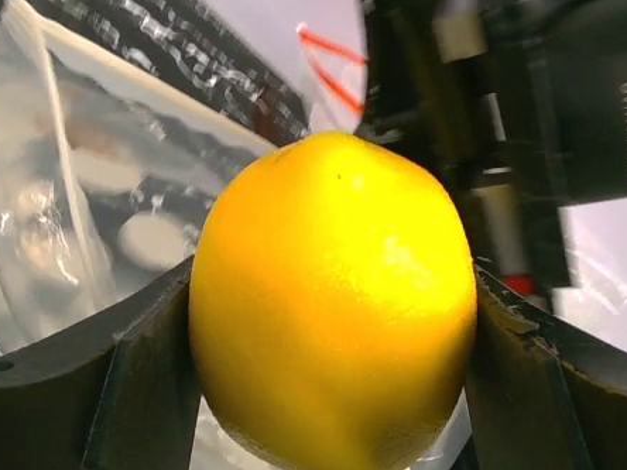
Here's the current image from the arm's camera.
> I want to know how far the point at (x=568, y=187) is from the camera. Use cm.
~12.9 centimeters
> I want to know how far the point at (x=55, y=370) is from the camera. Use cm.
~7.8 centimeters
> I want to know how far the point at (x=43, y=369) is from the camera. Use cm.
~7.9 centimeters
